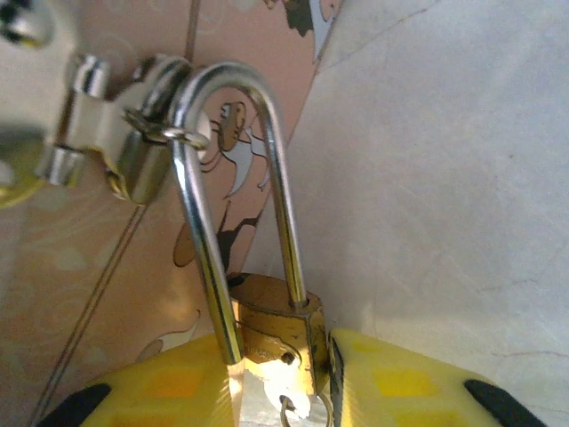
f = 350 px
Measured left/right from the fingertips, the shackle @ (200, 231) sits 16 millimetres left.
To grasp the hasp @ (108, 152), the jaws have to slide left.
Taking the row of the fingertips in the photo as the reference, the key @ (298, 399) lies below it.
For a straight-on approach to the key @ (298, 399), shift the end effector 3 millimetres right and 10 millimetres down.
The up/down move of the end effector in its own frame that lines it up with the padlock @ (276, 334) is 10 millimetres up.
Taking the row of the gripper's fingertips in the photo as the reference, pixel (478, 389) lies below it.
